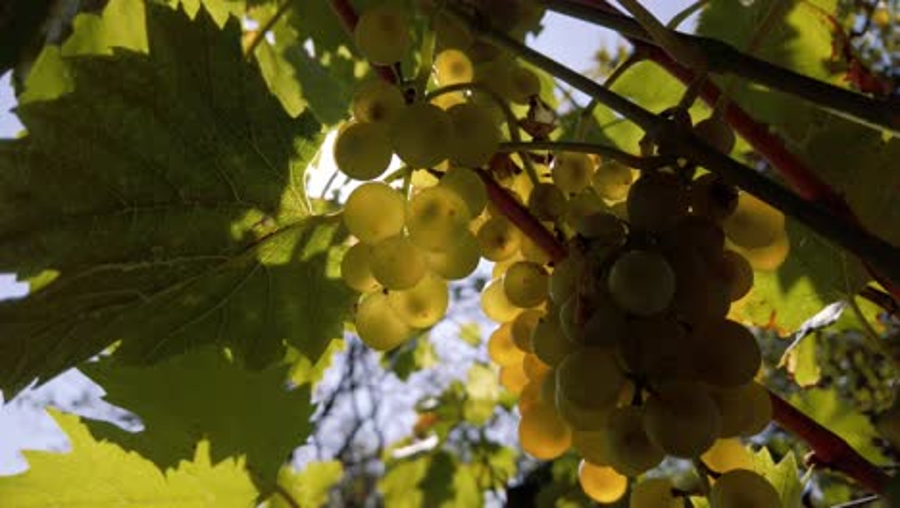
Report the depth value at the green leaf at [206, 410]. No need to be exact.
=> 18 in, roughly.
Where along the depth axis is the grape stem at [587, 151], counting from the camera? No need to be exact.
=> Approximately 12 in.
